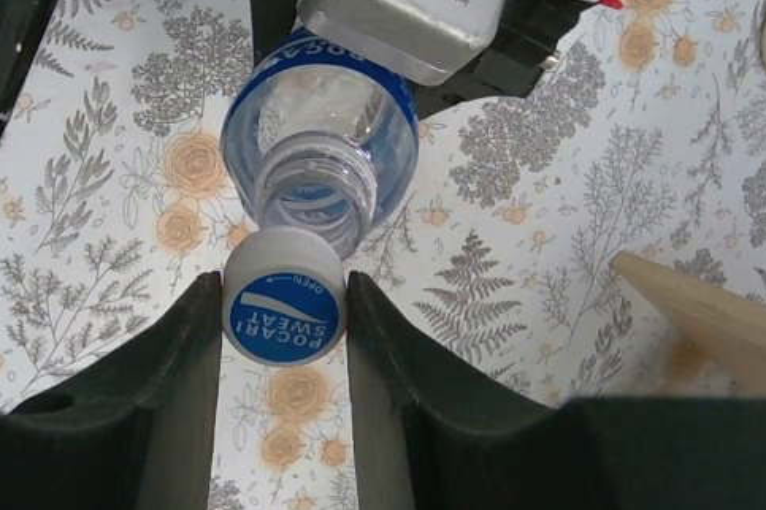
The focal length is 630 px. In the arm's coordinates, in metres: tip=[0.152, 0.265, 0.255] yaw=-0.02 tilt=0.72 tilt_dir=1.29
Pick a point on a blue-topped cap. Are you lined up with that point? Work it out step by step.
Blue-topped cap: at (283, 301)
Where the gripper would land, going straight down: (286, 286)
Gap right in the image: about -0.003 m
Gap up in the image: about 0.001 m
Image right, in the arm's axes = (cos(yaw), sin(yaw)) = (cos(-0.02), sin(-0.02)) = (1.000, -0.020)
Image up, in the arm's axes = (-sin(yaw), cos(yaw)) = (0.020, 1.000)
Move = gap right * image right + gap up * image up = -0.003 * (1.000, -0.020) + 0.001 * (0.020, 1.000) = (-0.003, 0.001) m
Goal = tip + move = (0.152, 0.265) + (-0.003, 0.001) = (0.149, 0.266) m
Length of the move = sqrt((-0.003)^2 + 0.001^2) = 0.003 m
Lined up (within 0.02 m)? 0.003 < 0.02, so yes
